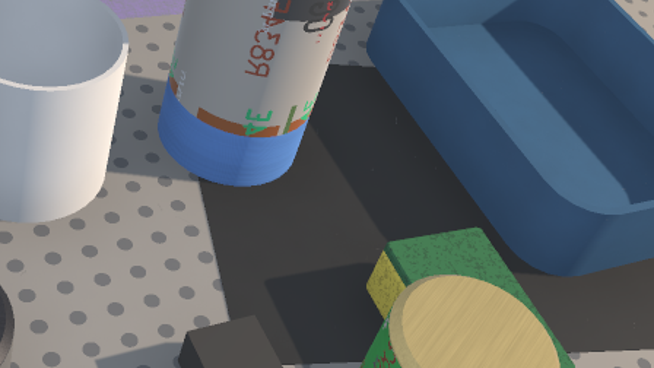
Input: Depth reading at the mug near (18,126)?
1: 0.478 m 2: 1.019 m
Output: 1
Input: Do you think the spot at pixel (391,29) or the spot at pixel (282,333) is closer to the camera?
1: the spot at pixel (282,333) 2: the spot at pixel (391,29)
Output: 1
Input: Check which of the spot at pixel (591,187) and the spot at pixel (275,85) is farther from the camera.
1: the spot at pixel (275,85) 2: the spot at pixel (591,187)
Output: 2
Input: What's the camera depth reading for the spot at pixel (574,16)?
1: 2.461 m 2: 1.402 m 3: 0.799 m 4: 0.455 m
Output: 3
